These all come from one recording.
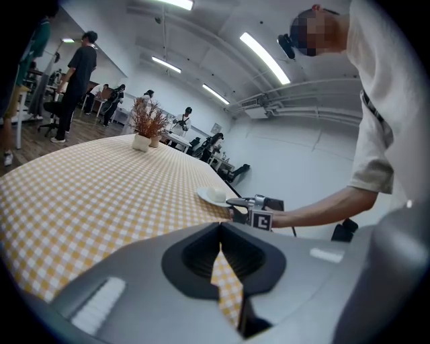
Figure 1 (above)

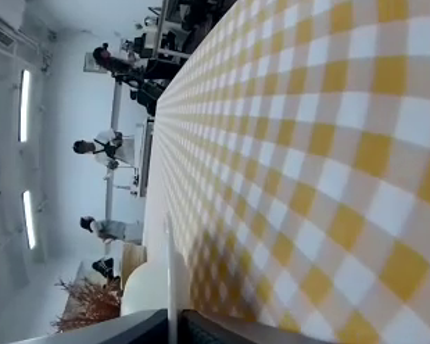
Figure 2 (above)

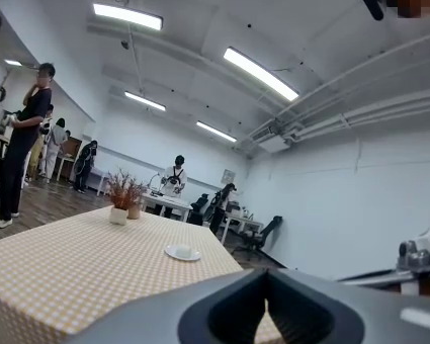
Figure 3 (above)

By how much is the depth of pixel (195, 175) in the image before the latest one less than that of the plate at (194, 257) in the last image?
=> 0.383 metres.
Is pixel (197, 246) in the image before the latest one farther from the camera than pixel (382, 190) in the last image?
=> No.
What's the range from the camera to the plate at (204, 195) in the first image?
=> 0.376 metres.
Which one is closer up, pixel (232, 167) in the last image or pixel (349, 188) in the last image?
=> Pixel (349, 188) in the last image.
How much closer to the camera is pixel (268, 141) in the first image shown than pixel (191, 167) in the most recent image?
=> 2.658 metres.
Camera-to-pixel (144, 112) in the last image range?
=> 5.342 metres.
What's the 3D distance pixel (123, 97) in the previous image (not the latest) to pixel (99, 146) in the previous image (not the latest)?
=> 2.443 metres.
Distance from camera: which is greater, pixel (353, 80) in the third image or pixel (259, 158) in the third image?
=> Pixel (259, 158) in the third image.
